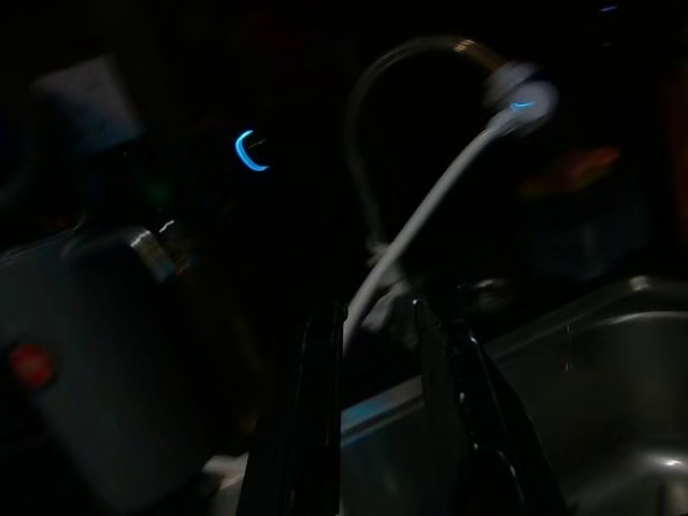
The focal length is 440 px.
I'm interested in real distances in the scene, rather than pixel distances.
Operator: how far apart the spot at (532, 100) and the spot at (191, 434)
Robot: 0.429 m
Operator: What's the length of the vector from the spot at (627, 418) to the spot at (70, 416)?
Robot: 0.566 m
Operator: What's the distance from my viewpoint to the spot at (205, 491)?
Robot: 0.410 m
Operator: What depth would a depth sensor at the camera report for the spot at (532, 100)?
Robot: 0.361 m
